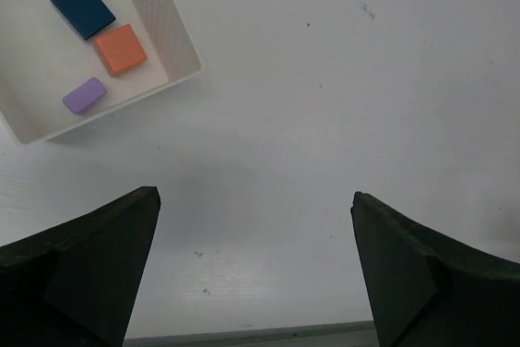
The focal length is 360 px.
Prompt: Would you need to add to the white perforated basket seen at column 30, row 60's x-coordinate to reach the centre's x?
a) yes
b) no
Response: a

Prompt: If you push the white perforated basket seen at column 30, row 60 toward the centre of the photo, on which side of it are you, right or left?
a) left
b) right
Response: a

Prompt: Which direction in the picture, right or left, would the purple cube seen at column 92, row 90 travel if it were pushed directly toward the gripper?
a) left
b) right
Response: b

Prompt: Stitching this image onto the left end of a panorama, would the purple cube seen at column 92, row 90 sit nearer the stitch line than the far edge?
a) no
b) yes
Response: a

